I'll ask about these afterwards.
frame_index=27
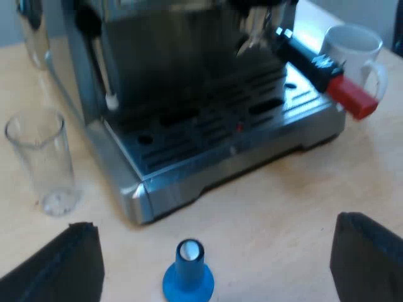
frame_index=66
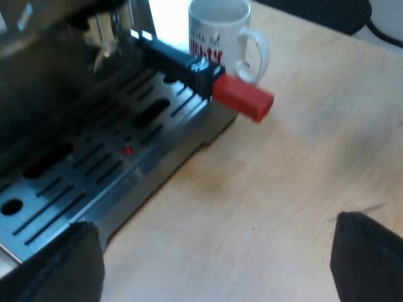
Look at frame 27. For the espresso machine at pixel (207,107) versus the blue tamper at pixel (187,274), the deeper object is the espresso machine.
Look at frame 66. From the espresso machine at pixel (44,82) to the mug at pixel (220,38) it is 22 cm.
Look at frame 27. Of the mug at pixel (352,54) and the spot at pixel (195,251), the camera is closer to the spot at pixel (195,251).
